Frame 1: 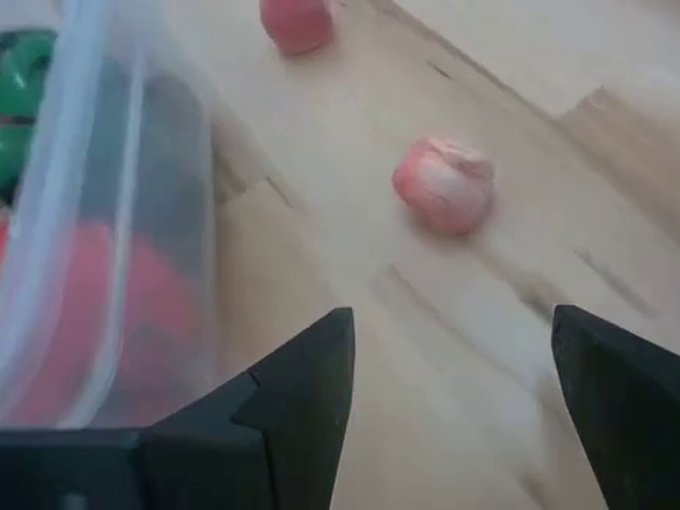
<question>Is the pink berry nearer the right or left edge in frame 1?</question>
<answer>Right.</answer>
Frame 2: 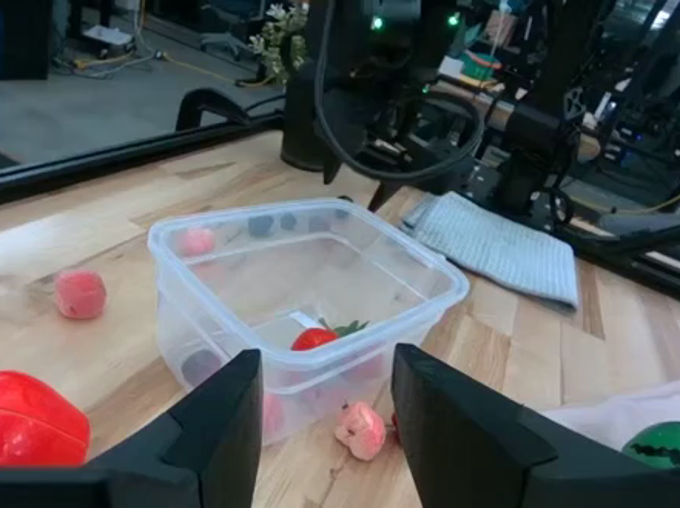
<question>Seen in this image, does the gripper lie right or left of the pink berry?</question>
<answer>Right.</answer>
